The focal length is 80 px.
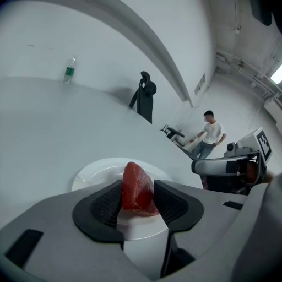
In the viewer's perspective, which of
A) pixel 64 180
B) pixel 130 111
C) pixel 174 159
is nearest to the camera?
pixel 64 180

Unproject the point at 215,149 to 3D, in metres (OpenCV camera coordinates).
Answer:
(2.159, 0.265, 1.989)

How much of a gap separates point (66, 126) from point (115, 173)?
15.5 cm

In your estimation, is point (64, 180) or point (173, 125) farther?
point (173, 125)

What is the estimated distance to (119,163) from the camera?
14.0 centimetres

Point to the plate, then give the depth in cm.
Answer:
[90,172], 10.0 cm

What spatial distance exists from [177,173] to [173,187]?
0.183 metres

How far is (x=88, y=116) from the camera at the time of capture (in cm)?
22.8

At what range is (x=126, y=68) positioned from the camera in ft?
2.263

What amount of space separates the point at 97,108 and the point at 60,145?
255mm

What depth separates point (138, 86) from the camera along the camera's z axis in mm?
928

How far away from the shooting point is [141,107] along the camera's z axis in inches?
23.59

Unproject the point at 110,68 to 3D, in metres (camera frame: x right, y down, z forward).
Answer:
(-0.276, -0.668, 0.600)

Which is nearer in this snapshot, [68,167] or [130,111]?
[68,167]

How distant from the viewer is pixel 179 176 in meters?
0.225

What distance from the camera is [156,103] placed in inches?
54.31

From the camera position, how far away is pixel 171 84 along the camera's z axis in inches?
48.67

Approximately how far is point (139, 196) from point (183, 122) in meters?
2.873
